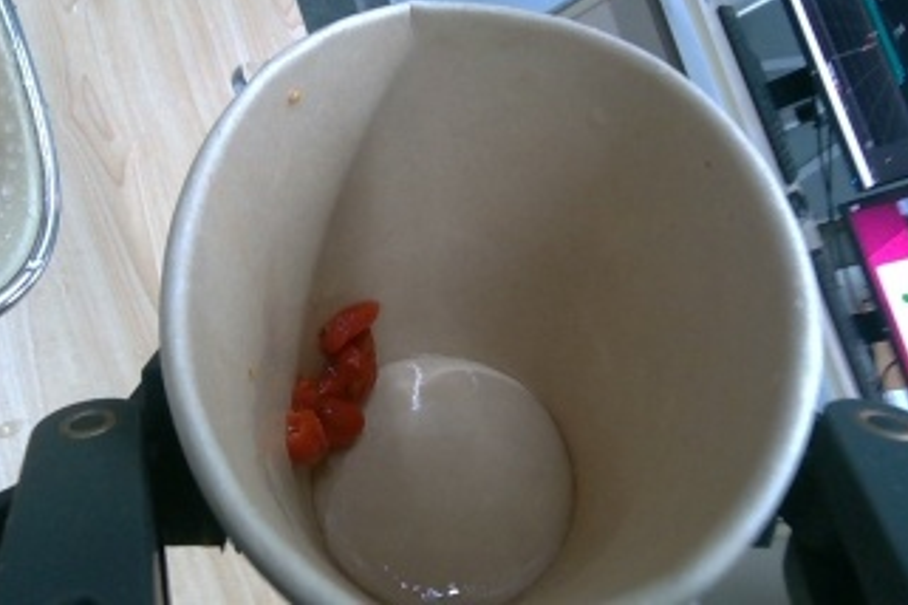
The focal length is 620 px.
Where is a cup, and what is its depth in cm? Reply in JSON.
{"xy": [589, 253], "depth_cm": 12.2}
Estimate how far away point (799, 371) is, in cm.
6.8
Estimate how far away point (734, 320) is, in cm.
8.2
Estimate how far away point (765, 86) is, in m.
1.462
